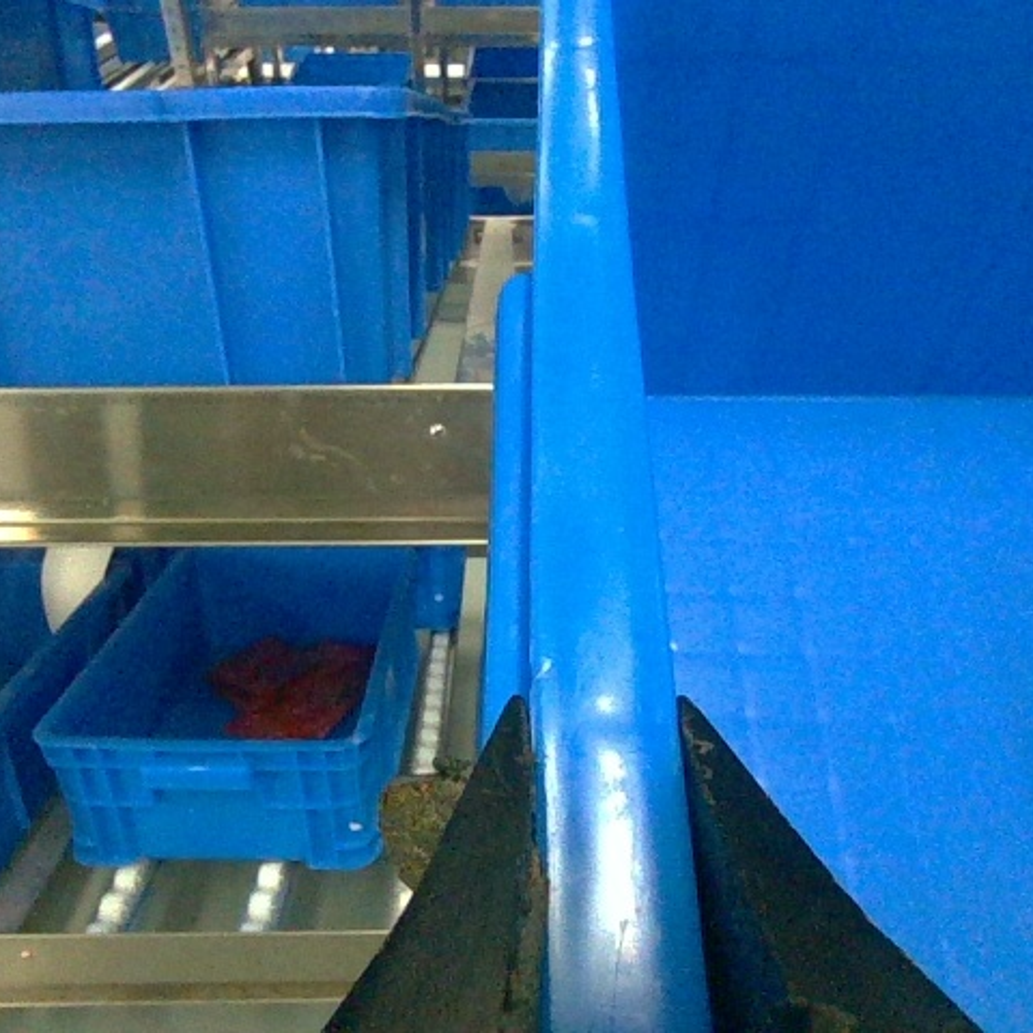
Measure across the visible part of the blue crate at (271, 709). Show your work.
Physical size ≈ 34.7 cm
Endpoints: (54, 709), (409, 709)
Size in the image = 409 − 54 = 355 px
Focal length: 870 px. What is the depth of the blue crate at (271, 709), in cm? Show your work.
Depth = focal length × physical size / size in the image = 870 × 34.7 / 355 = 85.0 cm
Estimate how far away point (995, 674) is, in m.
0.260
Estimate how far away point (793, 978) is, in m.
0.063
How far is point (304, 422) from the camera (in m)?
0.477
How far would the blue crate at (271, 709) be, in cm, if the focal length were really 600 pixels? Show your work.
Depth = focal length × physical size / size in the image = 600 × 34.7 / 355 = 58.6 cm
